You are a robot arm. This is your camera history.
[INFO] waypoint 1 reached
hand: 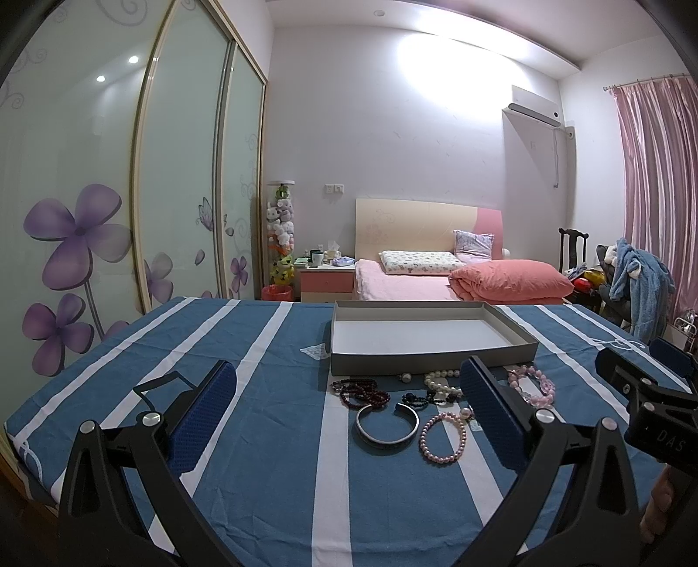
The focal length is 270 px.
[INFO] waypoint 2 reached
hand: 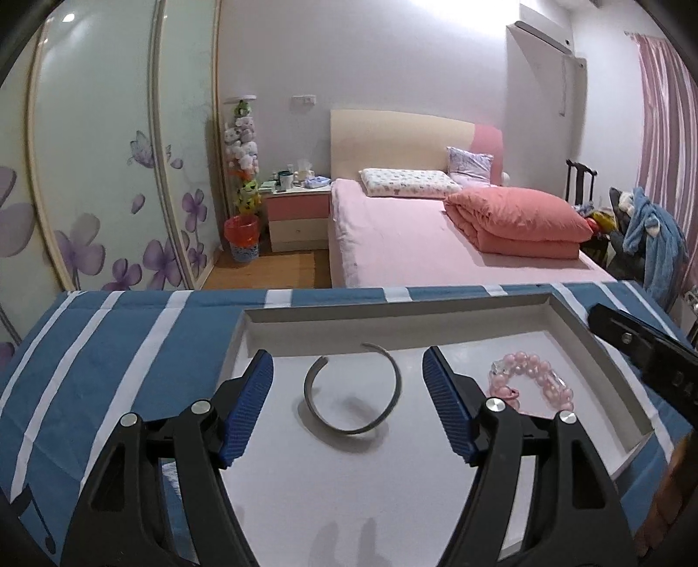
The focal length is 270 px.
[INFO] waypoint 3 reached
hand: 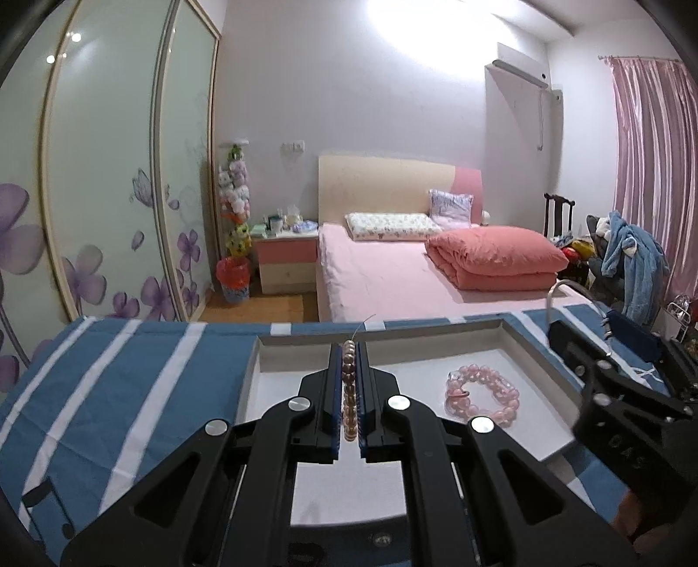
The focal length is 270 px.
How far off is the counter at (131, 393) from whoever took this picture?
About 0.212 m.
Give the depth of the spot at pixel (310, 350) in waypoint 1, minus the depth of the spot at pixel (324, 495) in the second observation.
0.282 m.
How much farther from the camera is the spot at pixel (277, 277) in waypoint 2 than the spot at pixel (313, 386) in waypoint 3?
1.585 m.
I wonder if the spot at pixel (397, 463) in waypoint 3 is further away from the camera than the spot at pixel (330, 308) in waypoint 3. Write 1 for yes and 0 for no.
0
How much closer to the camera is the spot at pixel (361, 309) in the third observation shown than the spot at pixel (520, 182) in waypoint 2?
1.068 m.
